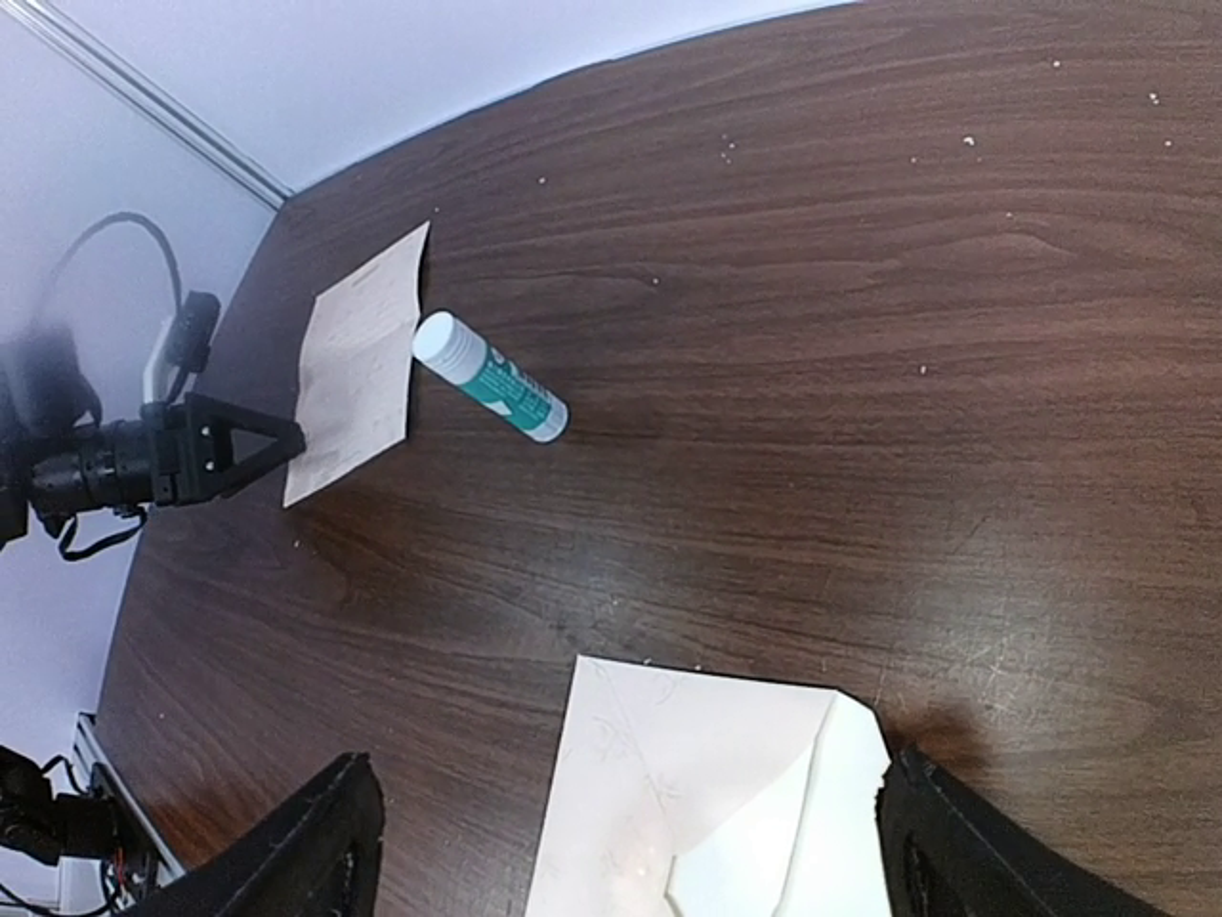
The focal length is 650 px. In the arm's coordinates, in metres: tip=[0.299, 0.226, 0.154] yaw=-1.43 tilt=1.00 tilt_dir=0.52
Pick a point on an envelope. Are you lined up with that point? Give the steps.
Envelope: at (697, 812)
Going straight down, the gripper lands at: (830, 771)
Error right in the image ≈ -0.051 m
Error up in the image ≈ -0.013 m
Image right, in the arm's axes = (cos(yaw), sin(yaw)) = (cos(-1.43), sin(-1.43)) = (0.140, -0.990)
Image up, in the arm's axes = (-sin(yaw), cos(yaw)) = (0.990, 0.140)
Move = error right × image right + error up × image up = -0.051 × (0.140, -0.990) + (-0.013) × (0.990, 0.140) = (-0.020, 0.049) m
New position = tip + move = (0.299, 0.226) + (-0.020, 0.049) = (0.279, 0.275) m
Distance to move = √((-0.020)² + 0.049²) = 0.053 m
Lined up (within 0.02 m)? 0.053 ≥ 0.02, so no
